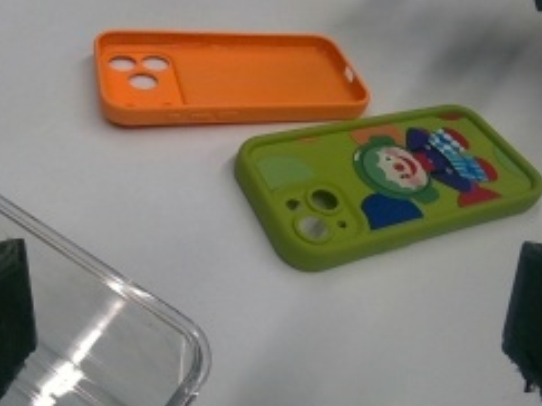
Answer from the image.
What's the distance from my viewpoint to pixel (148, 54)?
0.29 m
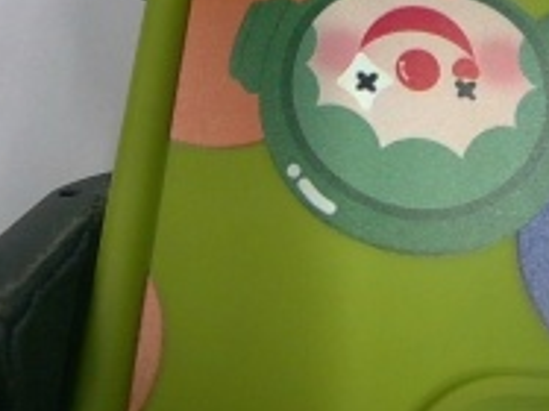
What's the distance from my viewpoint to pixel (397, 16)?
0.08 m
